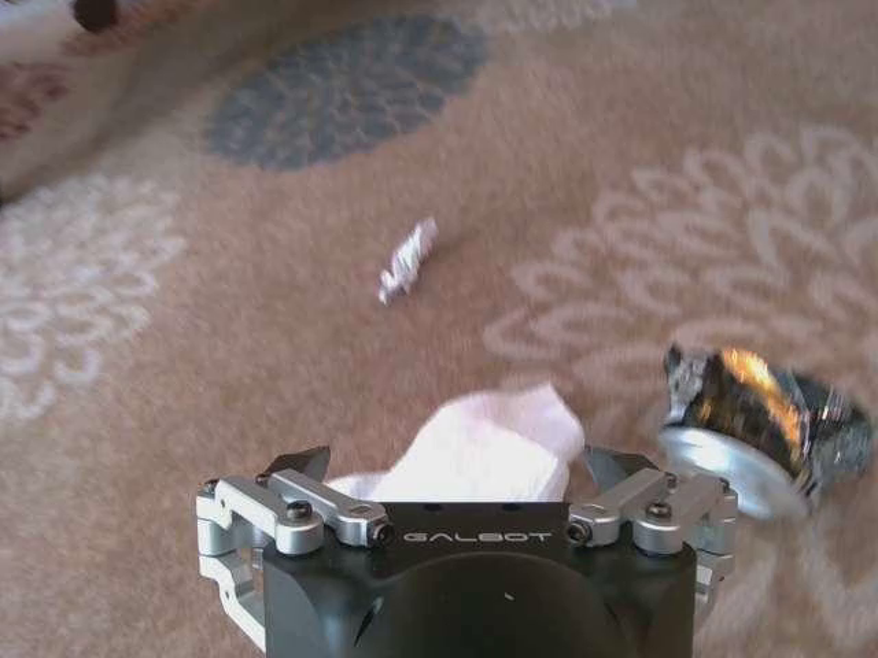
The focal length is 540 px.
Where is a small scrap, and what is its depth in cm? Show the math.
Location: (406, 261)
Opposite edges: (383, 302), (433, 218)
Span in the image = sqrt((433 - 383)^2 + (302 - 218)^2) = 98 px
Actual span ≈ 7.8 cm
Distance from the camera = focal length * actual span / span in the image = 540 * 7.8 / 98 = 43.0 cm
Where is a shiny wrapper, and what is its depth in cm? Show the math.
Location: (764, 418)
Opposite edges: (669, 399), (850, 474)
Span in the image = sqrt((850 - 669)^2 + (474 - 399)^2) = 196 px
Actual span ≈ 8.8 cm
Distance from the camera = focal length * actual span / span in the image = 540 * 8.8 / 196 = 24.2 cm
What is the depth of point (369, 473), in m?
0.32
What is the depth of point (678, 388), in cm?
25.7
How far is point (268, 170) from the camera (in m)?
0.57
